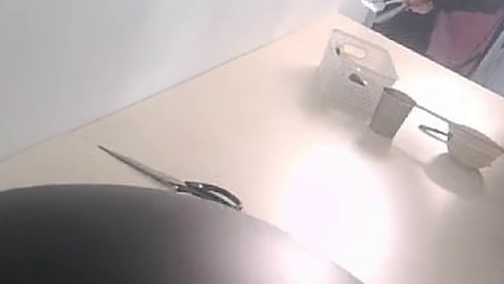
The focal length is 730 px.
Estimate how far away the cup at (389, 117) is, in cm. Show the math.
Real size: about 8.2 cm
Edges: (381, 135), (402, 91)
Size in pixels = sqrt((402 - 381)^2 + (135 - 91)^2) = 49 px
Depth = focal length * real size / size in pixels = 730 * 8.2 / 49 = 122.2 cm
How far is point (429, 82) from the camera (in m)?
1.622
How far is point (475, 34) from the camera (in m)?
2.627
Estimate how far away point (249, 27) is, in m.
1.187
